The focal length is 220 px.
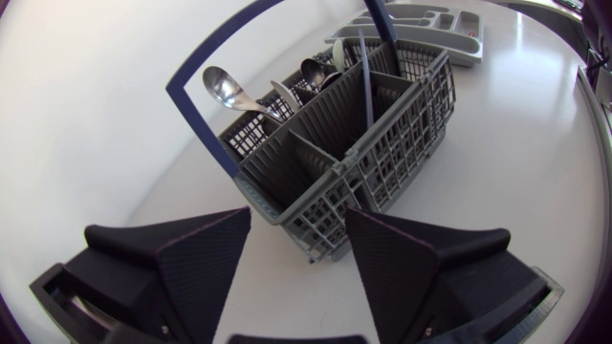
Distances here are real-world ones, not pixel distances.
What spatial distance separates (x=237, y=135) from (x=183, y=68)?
13.1 centimetres

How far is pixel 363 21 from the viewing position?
19.18 inches

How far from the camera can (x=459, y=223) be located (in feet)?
0.534

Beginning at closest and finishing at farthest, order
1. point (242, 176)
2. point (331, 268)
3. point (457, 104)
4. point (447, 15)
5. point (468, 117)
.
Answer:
1. point (242, 176)
2. point (331, 268)
3. point (468, 117)
4. point (457, 104)
5. point (447, 15)

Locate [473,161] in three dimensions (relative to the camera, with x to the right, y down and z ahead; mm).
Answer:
(205, 7, 190)

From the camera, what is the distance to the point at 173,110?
1.757 ft

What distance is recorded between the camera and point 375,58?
0.671ft

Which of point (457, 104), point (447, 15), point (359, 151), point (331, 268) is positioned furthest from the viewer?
point (447, 15)

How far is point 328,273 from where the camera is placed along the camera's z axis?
0.650ft

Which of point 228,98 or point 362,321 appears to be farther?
point 228,98

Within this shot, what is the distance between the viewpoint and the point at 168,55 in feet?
1.570

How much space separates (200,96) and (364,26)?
0.491 meters

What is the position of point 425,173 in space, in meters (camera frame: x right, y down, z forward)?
(0.146, 0.020, 0.217)

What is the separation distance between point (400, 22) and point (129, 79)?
0.748 meters

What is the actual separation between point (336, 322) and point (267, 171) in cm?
16.1

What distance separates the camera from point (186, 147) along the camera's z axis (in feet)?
1.887

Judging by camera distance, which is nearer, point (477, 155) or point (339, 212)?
point (339, 212)

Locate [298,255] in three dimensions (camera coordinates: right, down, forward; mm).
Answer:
(2, 113, 227)

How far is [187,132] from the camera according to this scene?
0.581 m

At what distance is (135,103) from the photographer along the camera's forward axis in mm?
452

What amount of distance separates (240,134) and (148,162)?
453mm

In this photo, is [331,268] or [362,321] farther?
[331,268]

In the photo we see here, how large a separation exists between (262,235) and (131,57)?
55.4 cm
